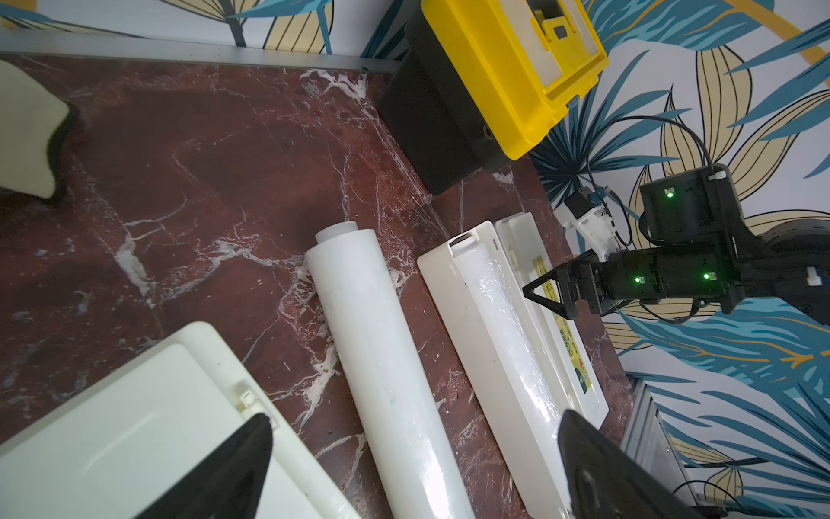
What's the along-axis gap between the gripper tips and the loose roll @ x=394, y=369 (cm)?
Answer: 11.8 cm.
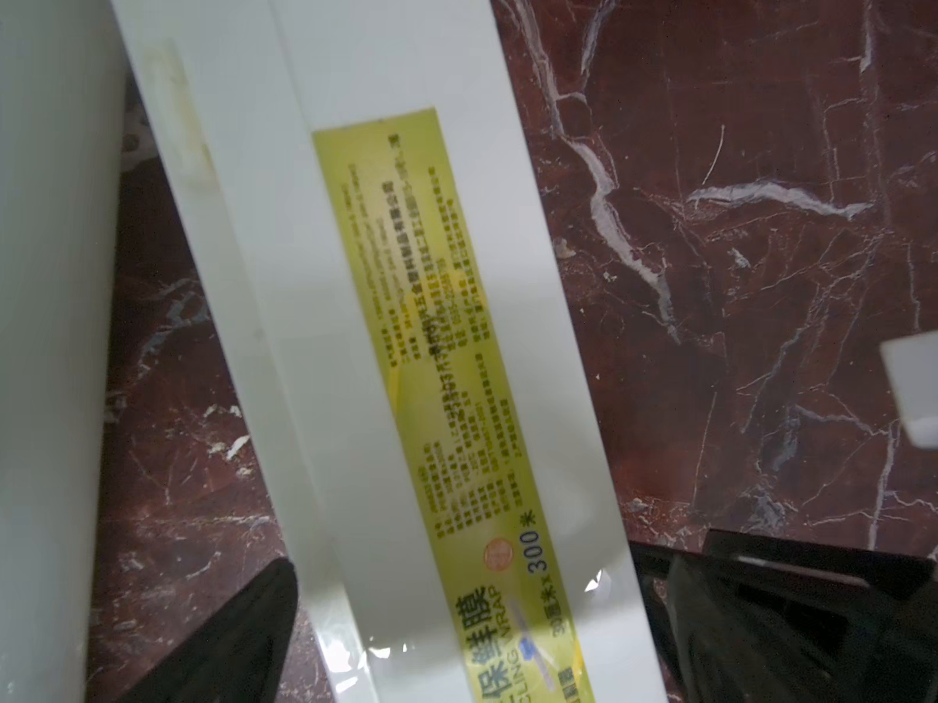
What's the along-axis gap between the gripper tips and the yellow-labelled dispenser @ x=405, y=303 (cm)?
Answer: 2.6 cm.
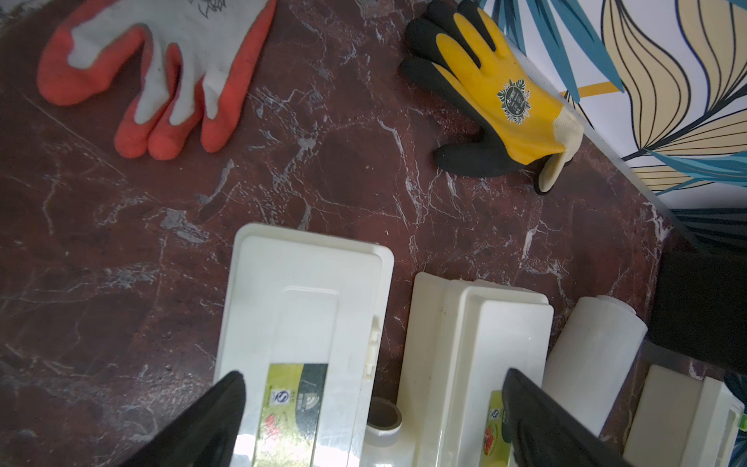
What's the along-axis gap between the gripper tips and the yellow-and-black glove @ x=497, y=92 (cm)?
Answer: 22.6 cm.
